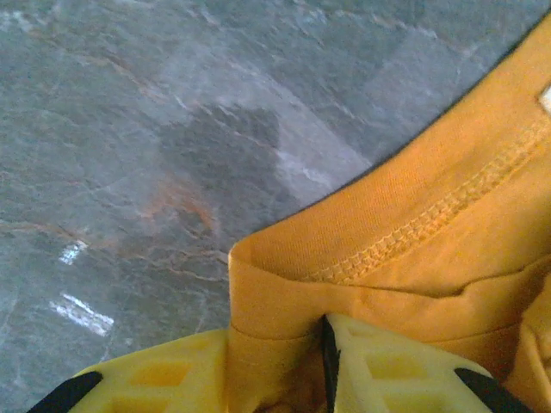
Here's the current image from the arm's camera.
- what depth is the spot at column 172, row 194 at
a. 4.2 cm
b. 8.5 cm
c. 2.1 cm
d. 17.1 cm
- b. 8.5 cm
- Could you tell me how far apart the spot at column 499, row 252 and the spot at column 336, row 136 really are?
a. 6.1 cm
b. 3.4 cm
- a. 6.1 cm
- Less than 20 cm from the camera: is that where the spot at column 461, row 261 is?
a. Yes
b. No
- a. Yes
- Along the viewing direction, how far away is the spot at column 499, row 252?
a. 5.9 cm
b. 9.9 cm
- b. 9.9 cm
